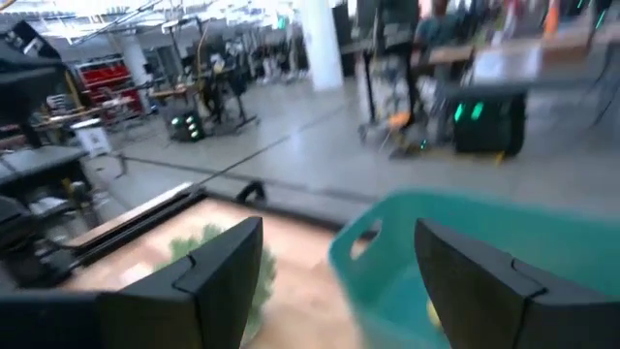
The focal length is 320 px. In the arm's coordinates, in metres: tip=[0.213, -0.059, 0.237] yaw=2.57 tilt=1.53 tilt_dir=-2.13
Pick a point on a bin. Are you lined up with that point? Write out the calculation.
Bin: pixel (567, 242)
Spot straight below the gripper: below the picture
Gap right in the picture ~ 0.216 m
Gap up in the picture ~ 0.180 m
Picture right, in the arm's axes = (cos(yaw), sin(yaw)) = (cos(2.57), sin(2.57)) = (-0.841, 0.541)
Picture up, in the arm's axes = (-sin(yaw), cos(yaw)) = (-0.541, -0.841)
Move = gap right * picture right + gap up * picture up = 0.216 * (-0.841, 0.541) + 0.180 * (-0.541, -0.841) = (-0.279, -0.035) m
New position = tip + move = (0.213, -0.059) + (-0.279, -0.035) = (-0.066, -0.094) m
Length of the move = sqrt((-0.279)**2 + (-0.035)**2) = 0.281 m
Lined up (within 0.02 m)? 0.281 >= 0.02, so no
